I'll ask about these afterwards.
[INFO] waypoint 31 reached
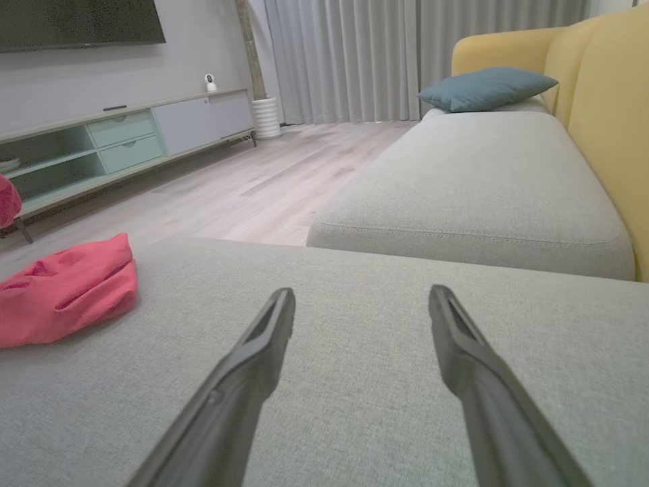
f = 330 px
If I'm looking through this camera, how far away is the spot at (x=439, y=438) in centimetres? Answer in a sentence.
It's roughly 19.2 centimetres from the lens.
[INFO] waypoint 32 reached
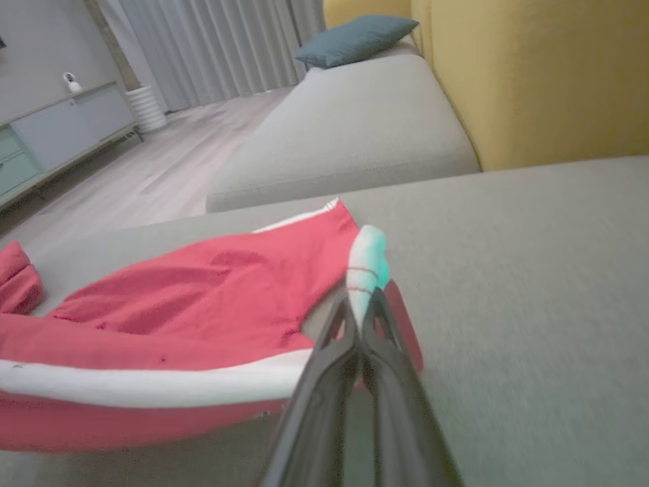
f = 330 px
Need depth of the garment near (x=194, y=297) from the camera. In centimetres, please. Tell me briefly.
Roughly 31.6 centimetres.
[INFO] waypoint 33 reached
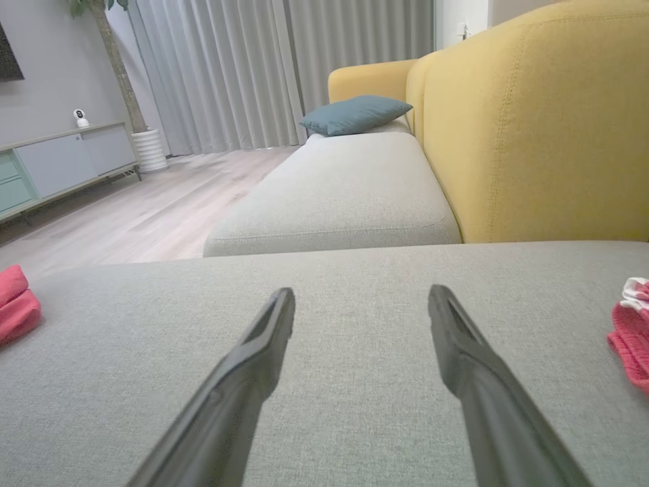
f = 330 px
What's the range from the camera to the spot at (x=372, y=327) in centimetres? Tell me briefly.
Depth: 32.0 centimetres.
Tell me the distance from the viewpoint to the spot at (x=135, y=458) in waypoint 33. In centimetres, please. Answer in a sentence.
I'd say 24.2 centimetres.
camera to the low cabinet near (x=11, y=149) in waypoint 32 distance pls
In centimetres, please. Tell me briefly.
Approximately 207.7 centimetres.
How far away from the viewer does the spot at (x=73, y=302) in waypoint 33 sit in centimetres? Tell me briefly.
About 47.9 centimetres.
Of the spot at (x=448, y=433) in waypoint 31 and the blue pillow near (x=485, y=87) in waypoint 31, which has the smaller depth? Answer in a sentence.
The spot at (x=448, y=433) in waypoint 31 is closer.
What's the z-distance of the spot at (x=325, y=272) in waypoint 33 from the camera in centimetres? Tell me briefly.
Close to 44.1 centimetres.
